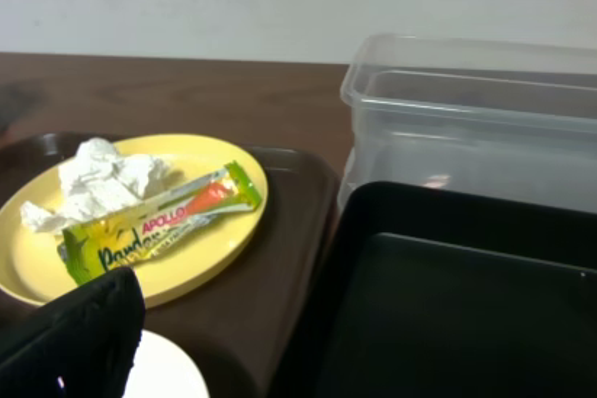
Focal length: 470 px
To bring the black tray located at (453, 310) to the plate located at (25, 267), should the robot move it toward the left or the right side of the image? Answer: Left.
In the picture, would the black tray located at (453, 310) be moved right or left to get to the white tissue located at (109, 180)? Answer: Left.
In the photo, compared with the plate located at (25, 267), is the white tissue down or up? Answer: Up.
